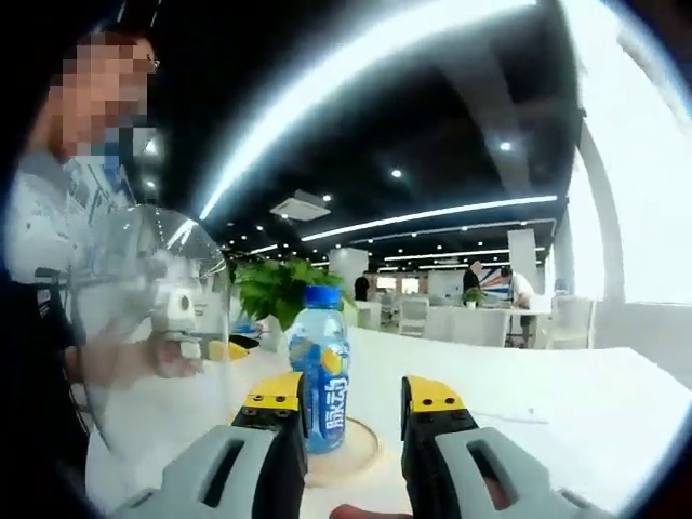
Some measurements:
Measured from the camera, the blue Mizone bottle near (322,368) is 0.22 metres away.
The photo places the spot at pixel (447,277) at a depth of 5.00 metres.
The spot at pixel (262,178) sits 3.34 metres from the camera.
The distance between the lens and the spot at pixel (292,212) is 4.35 metres.
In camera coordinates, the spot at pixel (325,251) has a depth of 5.76 metres.
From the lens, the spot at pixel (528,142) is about 1.90 metres away.
